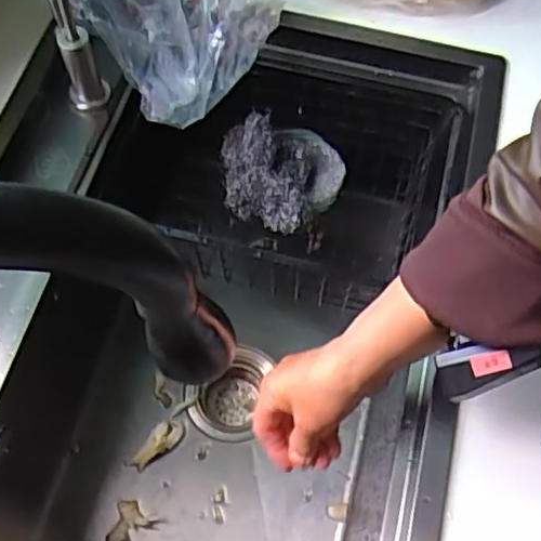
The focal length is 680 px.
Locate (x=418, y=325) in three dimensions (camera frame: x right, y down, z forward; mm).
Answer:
(98, 37, 443)

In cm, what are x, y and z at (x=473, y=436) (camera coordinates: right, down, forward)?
(15.3, 12.6, 49.9)

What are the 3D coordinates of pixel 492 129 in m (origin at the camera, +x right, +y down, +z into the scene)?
(0.214, -0.134, 0.652)

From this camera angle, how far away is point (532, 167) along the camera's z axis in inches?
14.63

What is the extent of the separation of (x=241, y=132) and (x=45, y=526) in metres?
0.449

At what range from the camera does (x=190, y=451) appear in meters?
0.717

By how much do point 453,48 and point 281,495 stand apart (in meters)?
0.489

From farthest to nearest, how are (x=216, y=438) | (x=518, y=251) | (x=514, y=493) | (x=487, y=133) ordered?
(x=216, y=438), (x=487, y=133), (x=514, y=493), (x=518, y=251)

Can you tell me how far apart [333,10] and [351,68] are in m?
0.059

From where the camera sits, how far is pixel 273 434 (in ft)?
1.821

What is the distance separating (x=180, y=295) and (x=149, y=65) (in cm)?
45.7

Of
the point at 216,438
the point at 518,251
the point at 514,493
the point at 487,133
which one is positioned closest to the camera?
the point at 518,251

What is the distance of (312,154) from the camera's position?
762mm

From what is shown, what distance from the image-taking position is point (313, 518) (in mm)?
678

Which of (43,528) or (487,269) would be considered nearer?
(487,269)

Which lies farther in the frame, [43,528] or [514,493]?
[43,528]

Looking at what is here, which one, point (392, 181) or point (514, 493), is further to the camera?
point (392, 181)

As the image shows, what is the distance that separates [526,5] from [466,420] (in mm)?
465

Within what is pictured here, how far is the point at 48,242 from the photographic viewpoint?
221 mm

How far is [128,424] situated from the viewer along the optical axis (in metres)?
0.728

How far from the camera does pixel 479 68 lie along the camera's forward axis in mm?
681

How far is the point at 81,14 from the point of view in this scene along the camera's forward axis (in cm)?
64.6

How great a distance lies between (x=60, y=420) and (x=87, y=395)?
3.6cm
